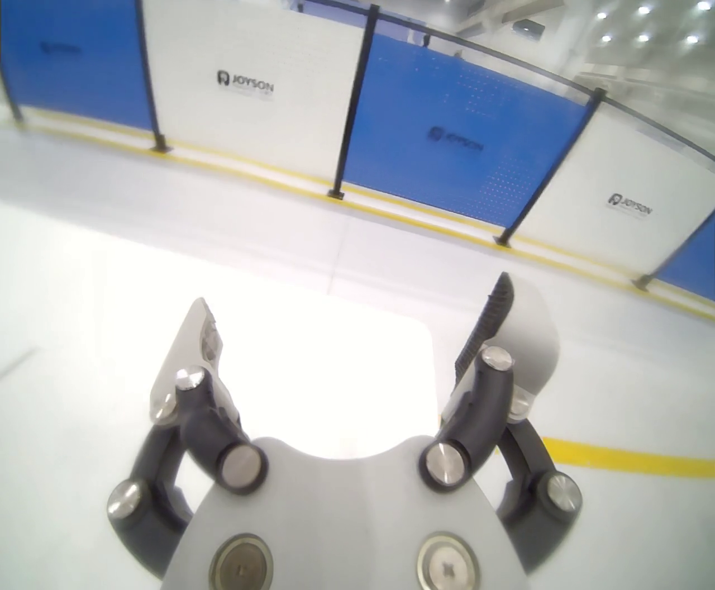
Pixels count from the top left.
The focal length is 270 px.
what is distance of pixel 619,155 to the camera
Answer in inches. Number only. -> 66.8
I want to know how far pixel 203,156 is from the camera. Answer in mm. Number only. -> 2072
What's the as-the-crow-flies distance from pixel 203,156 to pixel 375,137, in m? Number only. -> 1.350
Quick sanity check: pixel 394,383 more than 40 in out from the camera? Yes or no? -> no
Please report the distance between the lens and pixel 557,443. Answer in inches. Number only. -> 41.0
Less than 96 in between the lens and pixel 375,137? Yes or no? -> yes
